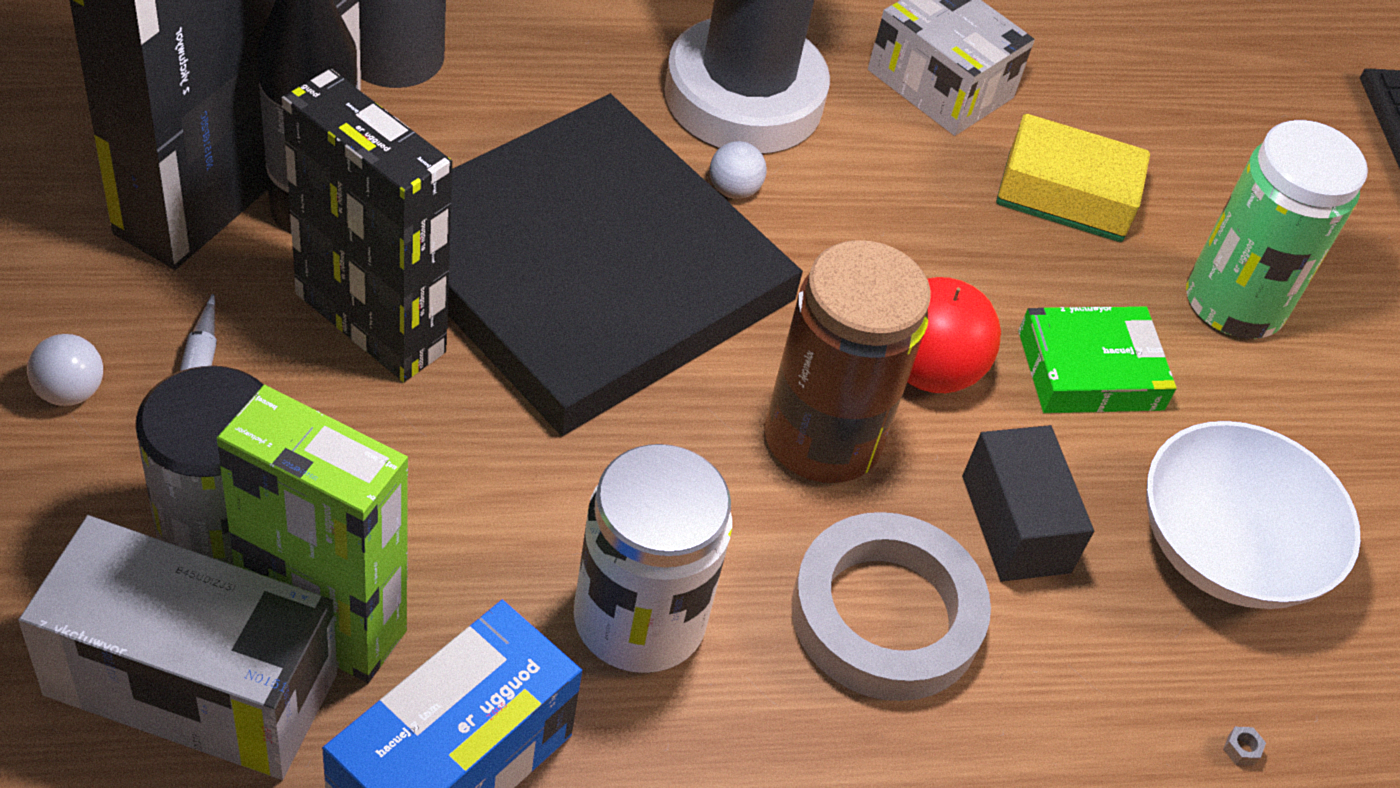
1. Please determine how far apart point 954,83 and the nut located at 1247,738 are.
0.519 metres
2. Please determine how far apart the ball located at 738,169 and the bowl located at 1251,515 are.
0.409 metres
3. Please determine how far apart point 697,328 and the box located at 182,646 are.
0.391 metres
4. Please determine how far apart point 1190,576 and point 519,559 are.
0.400 metres
5. Please determine how far apart point 944,59 and point 460,625 are.
0.562 metres
